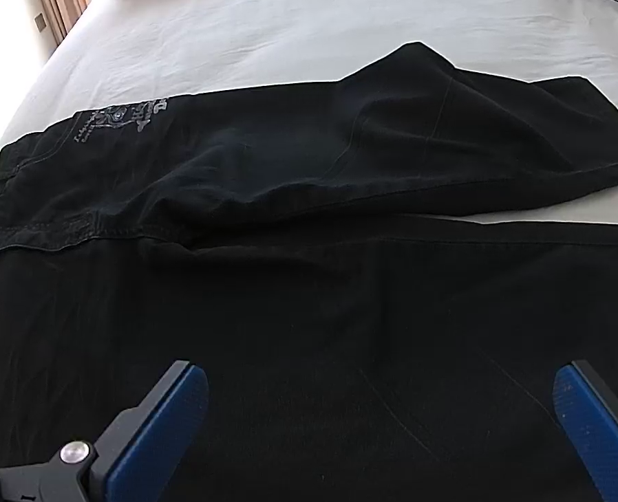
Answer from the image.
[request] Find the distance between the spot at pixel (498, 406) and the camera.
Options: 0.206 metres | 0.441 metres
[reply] 0.206 metres
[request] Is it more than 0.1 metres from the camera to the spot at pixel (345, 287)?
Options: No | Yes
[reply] Yes
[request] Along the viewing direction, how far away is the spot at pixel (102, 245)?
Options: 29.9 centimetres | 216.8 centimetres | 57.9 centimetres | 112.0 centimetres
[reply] 29.9 centimetres
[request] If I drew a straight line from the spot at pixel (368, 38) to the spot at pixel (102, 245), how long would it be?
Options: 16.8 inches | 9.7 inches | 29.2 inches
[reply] 16.8 inches
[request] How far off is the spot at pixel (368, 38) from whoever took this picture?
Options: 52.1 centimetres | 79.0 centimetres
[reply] 52.1 centimetres
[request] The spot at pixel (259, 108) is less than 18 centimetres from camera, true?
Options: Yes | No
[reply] No
